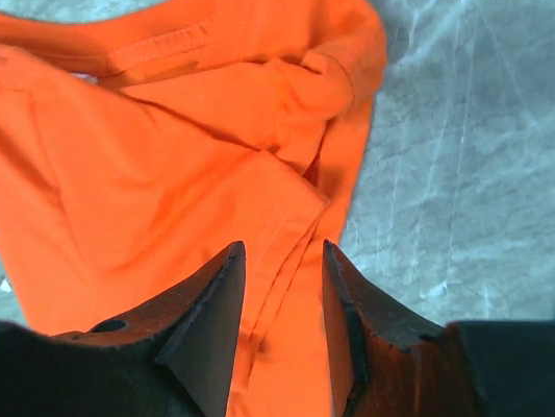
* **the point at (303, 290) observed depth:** 24.8 centimeters
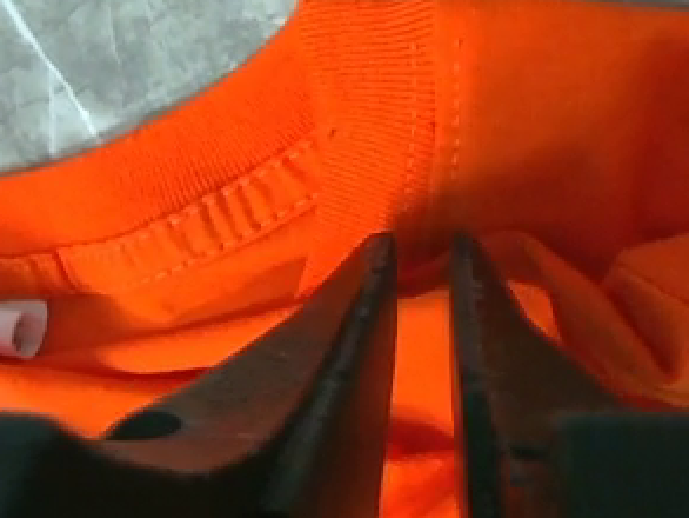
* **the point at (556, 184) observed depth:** 13.4 centimeters
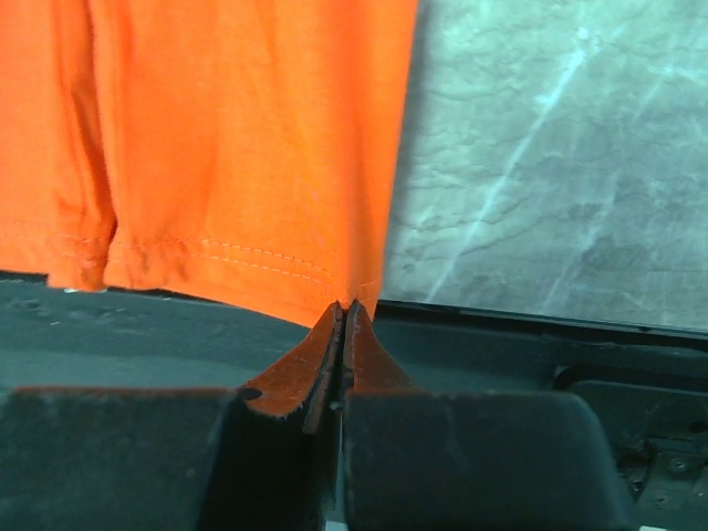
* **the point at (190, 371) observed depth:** 18.9 centimeters
